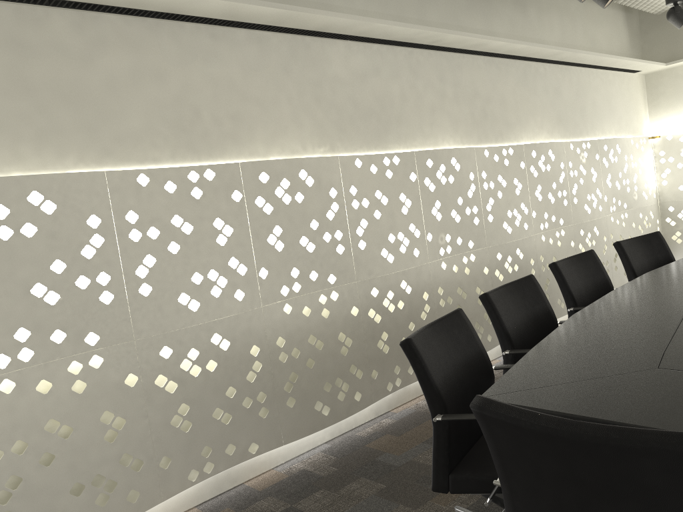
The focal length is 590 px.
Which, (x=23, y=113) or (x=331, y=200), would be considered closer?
(x=23, y=113)

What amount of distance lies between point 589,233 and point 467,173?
1.66 meters

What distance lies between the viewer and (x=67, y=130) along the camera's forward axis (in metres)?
2.19

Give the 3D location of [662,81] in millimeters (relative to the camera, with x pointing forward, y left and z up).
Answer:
(5758, -3126, 1704)

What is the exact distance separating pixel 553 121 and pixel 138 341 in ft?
12.0

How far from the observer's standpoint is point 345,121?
10.3ft

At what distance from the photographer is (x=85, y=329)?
2.16 metres

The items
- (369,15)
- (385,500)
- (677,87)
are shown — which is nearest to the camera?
(385,500)

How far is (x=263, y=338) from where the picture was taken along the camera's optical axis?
2660 millimetres

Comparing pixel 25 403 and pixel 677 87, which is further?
pixel 677 87

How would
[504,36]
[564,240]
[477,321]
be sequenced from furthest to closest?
[564,240] → [504,36] → [477,321]

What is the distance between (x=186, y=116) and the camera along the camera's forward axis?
8.25ft

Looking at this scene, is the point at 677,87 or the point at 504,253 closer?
the point at 504,253

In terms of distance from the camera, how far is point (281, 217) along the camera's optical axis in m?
2.75

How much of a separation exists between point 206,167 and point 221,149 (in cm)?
15

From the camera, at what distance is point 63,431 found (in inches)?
84.3

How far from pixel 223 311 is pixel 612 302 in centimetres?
154

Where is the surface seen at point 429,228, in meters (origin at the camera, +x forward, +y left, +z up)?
(3.47, -0.51, 0.16)

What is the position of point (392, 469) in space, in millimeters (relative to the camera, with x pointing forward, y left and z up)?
(2551, -220, -922)

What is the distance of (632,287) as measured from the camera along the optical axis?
95.2 inches

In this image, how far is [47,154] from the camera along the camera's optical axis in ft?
7.03

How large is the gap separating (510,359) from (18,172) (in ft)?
6.16

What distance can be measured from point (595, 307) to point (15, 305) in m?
2.04
